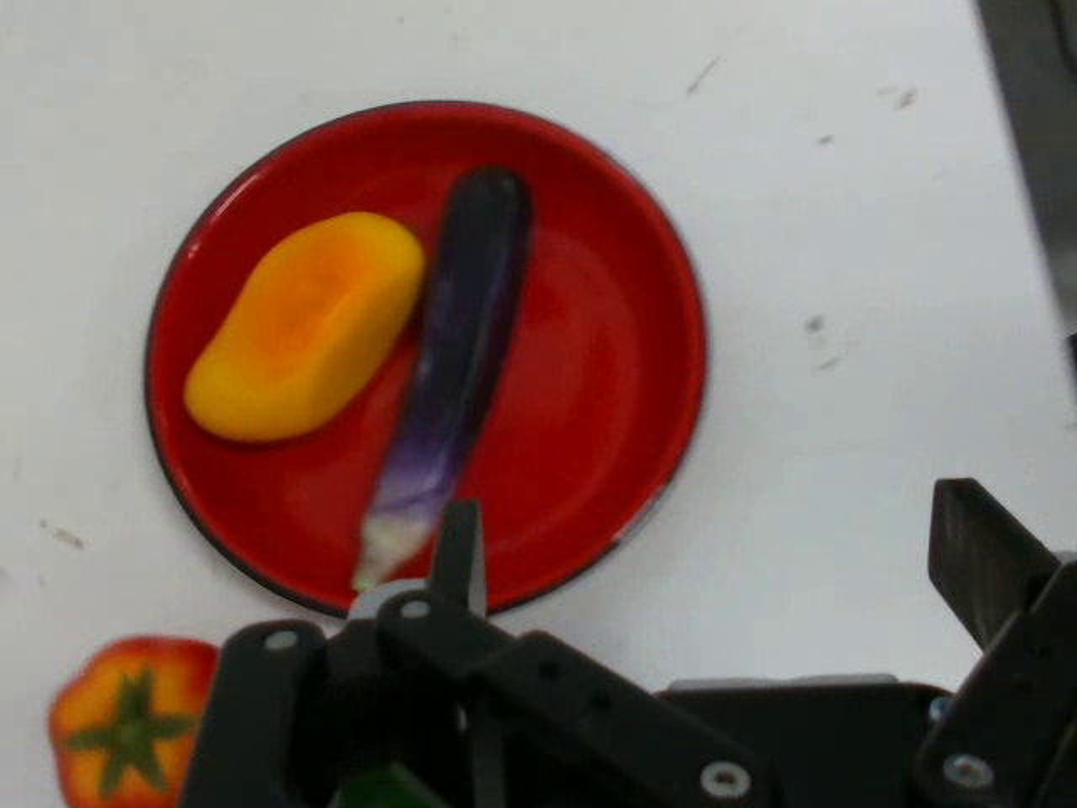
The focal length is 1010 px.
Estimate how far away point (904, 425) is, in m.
0.44
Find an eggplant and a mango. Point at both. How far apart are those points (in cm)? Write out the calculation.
Eggplant: pixel (451, 372), depth ~ 42.1 cm
Mango: pixel (303, 325), depth ~ 41.5 cm
Offset in the image plane ~ 6.3 cm
Depth offset = 42.1 - 41.5 = 0.6 cm
Total distance = sqrt(offset in the image plane**2 + depth offset**2) = sqrt(6.3**2 + 0.6**2) = 6.3 cm
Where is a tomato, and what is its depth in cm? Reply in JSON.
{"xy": [132, 716], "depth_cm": 36.2}
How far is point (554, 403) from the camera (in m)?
0.45
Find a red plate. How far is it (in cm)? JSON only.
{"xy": [589, 386], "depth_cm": 44.7}
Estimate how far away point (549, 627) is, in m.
0.41
